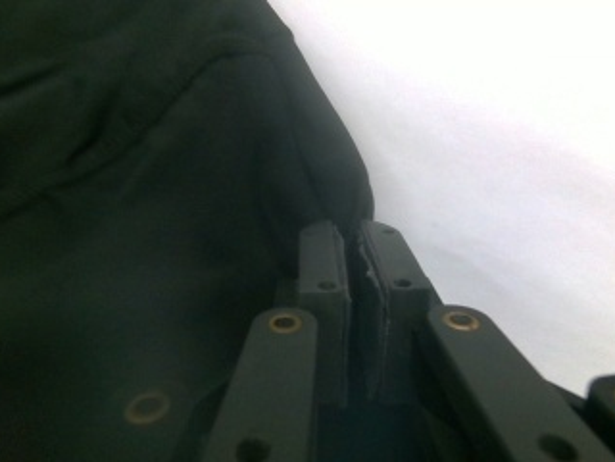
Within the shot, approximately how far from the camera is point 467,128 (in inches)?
6.02

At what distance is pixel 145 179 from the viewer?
5.73 inches

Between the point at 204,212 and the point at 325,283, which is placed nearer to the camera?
the point at 325,283

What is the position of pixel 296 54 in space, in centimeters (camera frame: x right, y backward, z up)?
(-0.4, -14.9, 6.3)

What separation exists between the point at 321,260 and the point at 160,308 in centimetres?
6.2

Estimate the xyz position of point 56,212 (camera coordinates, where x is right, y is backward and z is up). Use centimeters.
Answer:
(-8.8, -14.6, 0.6)

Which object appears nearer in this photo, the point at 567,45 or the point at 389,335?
the point at 389,335

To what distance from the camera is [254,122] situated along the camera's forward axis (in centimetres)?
14.4

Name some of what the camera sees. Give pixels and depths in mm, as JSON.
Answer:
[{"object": "cloth", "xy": [97, 193], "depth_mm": 149}]

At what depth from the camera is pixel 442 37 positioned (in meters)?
0.172

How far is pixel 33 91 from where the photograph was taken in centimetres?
16.3

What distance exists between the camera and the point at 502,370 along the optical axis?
0.057m

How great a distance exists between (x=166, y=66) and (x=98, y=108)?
0.031m

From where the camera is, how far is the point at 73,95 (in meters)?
0.162

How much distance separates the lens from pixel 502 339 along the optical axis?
0.064 metres

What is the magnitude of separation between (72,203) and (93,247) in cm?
2.2

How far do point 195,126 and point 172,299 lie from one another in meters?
0.062
